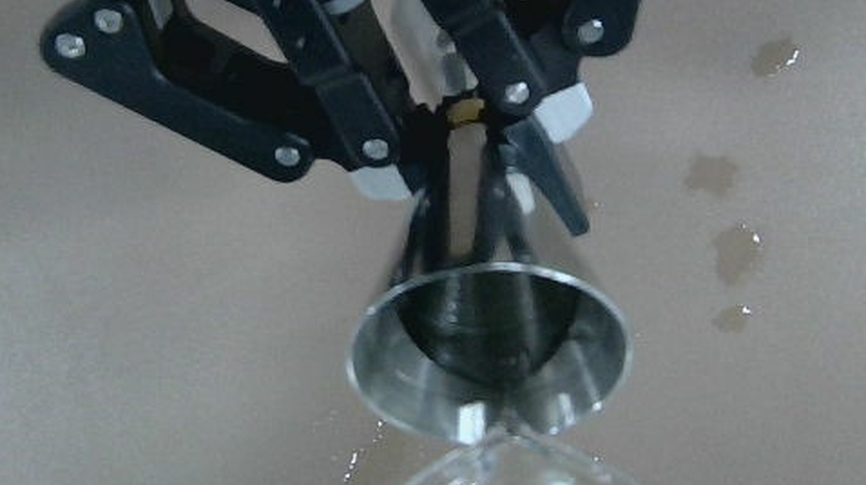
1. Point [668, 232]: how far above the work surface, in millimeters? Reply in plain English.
It's 0 millimetres up.
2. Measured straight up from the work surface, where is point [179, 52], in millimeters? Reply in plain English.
Its height is 170 millimetres.
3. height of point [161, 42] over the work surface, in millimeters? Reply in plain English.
Its height is 175 millimetres.
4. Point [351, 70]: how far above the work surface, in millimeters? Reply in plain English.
Its height is 180 millimetres.
